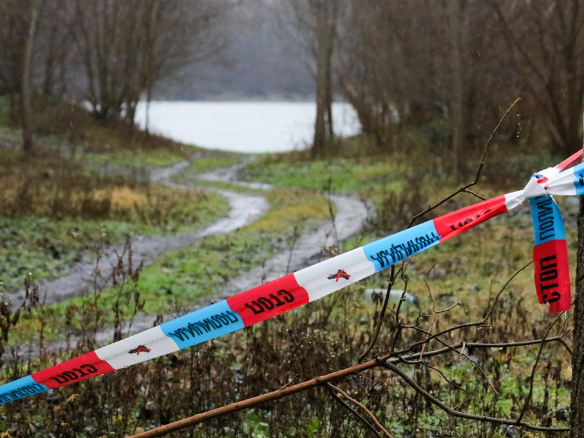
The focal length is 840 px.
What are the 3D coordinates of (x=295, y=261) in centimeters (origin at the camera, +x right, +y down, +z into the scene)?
(5, 63, 1238)

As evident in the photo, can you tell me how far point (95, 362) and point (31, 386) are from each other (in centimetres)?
35

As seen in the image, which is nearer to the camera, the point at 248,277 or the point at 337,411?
the point at 337,411

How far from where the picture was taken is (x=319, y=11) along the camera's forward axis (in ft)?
99.7

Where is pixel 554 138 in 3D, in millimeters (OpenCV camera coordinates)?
(6978, -2142, 22807)

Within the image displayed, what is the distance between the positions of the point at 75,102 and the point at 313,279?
37.7 m

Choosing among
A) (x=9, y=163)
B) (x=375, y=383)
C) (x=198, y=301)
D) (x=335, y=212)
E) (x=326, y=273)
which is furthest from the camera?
(x=9, y=163)

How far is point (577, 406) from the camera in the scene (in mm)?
3243

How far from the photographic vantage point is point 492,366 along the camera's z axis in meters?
6.17

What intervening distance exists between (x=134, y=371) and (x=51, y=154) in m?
23.7

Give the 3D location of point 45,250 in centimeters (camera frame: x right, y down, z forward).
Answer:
(-381, 49, 1291)

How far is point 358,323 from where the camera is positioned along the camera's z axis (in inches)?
329

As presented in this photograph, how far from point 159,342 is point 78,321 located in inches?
204

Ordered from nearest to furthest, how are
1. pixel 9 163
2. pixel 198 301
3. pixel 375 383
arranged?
1. pixel 375 383
2. pixel 198 301
3. pixel 9 163

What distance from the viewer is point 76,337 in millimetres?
8073

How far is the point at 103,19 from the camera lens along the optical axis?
36.7 m

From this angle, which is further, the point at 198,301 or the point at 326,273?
the point at 198,301

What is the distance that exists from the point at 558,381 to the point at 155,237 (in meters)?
10.3

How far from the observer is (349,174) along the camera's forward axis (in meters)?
25.8

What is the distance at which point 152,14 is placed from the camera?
36186mm

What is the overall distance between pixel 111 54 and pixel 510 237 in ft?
91.5

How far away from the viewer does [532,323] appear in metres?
7.93
